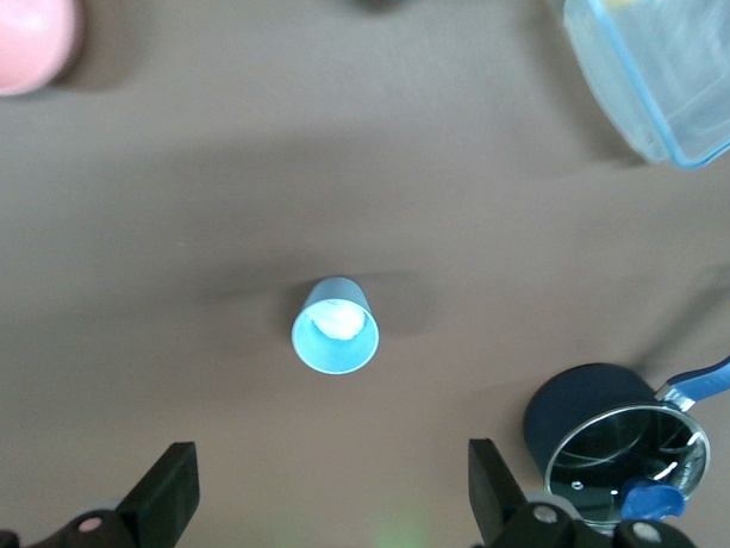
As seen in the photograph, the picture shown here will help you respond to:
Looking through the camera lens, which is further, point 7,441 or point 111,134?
point 7,441

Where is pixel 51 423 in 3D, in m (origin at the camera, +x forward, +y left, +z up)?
(0.538, 0.370, -0.177)

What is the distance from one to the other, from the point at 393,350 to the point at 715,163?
1.220 feet

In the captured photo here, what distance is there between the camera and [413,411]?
543 millimetres

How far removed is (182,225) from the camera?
17.95 inches

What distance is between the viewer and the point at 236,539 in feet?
2.011

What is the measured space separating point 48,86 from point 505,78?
409mm

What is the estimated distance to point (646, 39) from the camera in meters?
0.369

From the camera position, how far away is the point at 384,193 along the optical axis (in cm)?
45.0

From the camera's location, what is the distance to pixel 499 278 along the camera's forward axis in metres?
0.484

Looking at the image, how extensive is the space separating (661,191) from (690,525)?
48.4cm

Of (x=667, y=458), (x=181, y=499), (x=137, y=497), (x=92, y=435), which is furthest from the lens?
(x=92, y=435)

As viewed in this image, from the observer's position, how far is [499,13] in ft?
1.300

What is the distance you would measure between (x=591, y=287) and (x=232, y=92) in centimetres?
41.0

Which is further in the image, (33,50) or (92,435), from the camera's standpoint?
(92,435)

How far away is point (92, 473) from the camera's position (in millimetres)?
566

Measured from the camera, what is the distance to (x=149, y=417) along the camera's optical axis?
0.538 m

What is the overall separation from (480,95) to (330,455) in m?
0.438

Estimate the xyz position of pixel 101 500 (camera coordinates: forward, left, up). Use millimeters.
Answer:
(581, 337, -290)

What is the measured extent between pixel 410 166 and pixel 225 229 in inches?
7.55

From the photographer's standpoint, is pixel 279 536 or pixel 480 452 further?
pixel 279 536

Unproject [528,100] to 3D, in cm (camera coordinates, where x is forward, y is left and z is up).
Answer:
(42.2, -15.0, 15.9)

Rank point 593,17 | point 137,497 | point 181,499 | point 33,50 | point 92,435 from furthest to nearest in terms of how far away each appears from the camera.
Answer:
1. point 92,435
2. point 33,50
3. point 593,17
4. point 181,499
5. point 137,497
